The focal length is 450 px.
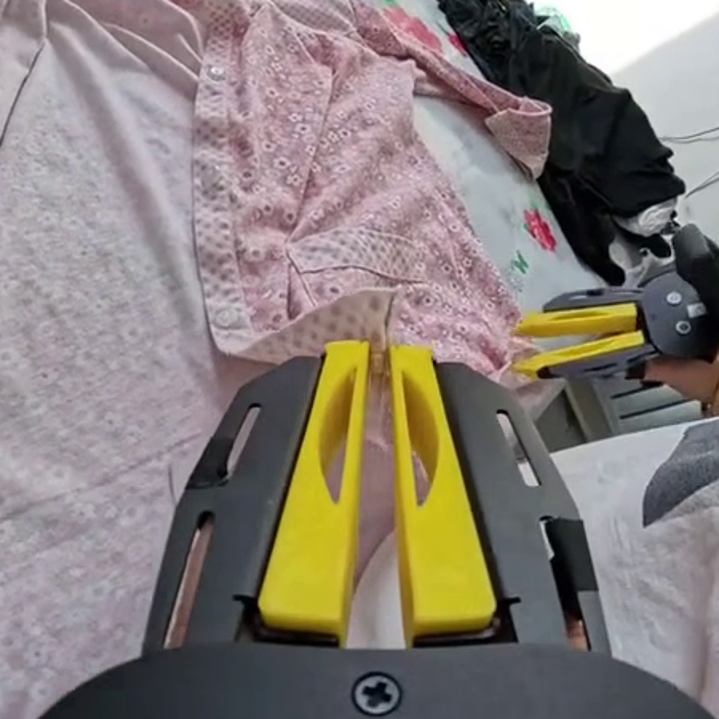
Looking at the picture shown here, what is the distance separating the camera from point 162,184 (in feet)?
0.956

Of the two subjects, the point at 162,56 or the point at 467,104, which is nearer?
the point at 162,56

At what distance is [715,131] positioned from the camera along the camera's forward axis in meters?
1.274

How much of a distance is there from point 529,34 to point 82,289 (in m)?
1.058

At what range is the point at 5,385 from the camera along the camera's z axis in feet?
0.664

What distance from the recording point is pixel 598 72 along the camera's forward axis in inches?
38.54

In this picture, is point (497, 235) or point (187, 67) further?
point (497, 235)

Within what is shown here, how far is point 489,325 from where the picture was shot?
1.472 ft

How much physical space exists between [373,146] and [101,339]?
0.329m

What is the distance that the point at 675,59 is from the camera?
4.130 ft

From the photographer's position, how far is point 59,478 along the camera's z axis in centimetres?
20.7

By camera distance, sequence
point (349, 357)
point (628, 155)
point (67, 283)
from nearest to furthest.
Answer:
point (349, 357) < point (67, 283) < point (628, 155)

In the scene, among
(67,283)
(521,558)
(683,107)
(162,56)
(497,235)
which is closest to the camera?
(521,558)

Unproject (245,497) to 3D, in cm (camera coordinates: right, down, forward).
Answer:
(-2.1, 2.5, 7.8)

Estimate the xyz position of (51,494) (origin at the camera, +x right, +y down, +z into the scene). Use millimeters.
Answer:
(-163, 71, 201)

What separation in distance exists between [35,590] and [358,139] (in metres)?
0.453

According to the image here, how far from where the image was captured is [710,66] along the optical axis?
118.2 centimetres

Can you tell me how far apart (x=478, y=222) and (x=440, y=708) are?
0.549 meters

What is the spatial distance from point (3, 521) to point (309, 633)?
0.717 feet

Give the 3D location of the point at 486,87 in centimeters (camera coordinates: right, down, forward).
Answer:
(19.5, -43.0, 61.3)

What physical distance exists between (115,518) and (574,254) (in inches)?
28.73

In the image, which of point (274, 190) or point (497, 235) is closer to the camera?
point (274, 190)

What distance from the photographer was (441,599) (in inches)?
2.50
